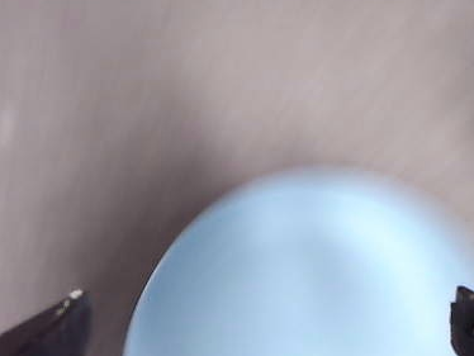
sideways and vertical correction to aim the gripper at the plate at x=302, y=330?
Answer: right 0.7in, then down 4.5in
Ignoring left-right and up-down, how far ahead of the fingers along the approach axis is the plate at x=302, y=330?
Answer: 6.4in
